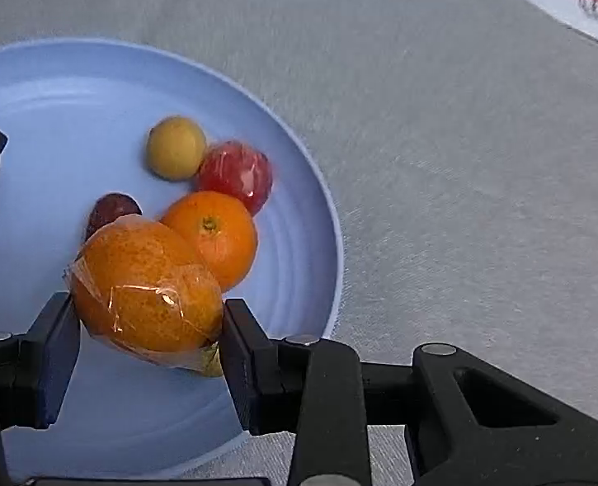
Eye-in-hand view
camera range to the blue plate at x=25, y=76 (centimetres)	25.1
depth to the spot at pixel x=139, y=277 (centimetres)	12.2
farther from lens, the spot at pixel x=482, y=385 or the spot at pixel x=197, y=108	spot at pixel x=197, y=108
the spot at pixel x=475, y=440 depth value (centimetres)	7.3
